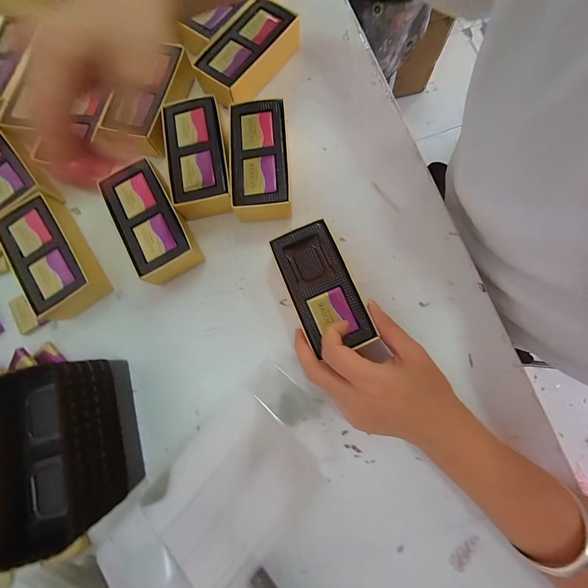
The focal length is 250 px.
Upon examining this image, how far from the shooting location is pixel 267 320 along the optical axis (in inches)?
9.74

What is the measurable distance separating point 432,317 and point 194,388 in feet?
0.76

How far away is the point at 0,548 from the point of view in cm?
15.5

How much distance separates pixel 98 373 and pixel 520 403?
0.36 meters

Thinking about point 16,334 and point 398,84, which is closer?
point 16,334

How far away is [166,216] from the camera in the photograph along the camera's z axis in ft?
0.79

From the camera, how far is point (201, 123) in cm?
25.4

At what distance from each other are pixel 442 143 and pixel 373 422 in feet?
4.12

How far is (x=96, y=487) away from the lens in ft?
0.58

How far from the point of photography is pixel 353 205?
26.2 centimetres

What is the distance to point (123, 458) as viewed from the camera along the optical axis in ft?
0.67

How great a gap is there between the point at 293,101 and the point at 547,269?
293 millimetres

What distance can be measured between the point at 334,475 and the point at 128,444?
175 mm

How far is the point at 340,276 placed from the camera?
0.723ft

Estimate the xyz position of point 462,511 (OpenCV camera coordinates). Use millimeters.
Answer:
(138, 178, 207)

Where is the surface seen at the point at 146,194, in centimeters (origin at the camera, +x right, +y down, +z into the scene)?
(-14.2, -9.6, 24.5)

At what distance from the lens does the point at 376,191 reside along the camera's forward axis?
263mm

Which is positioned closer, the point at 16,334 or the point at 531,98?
the point at 531,98

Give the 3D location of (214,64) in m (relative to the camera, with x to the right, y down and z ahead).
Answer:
(-0.085, -0.243, 0.269)

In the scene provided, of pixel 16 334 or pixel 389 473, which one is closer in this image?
pixel 389 473

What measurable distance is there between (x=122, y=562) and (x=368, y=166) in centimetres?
40.0

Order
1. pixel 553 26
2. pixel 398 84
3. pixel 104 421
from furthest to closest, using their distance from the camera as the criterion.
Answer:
pixel 398 84
pixel 104 421
pixel 553 26

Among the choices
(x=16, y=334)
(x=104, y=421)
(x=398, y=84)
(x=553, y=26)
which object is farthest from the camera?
(x=398, y=84)
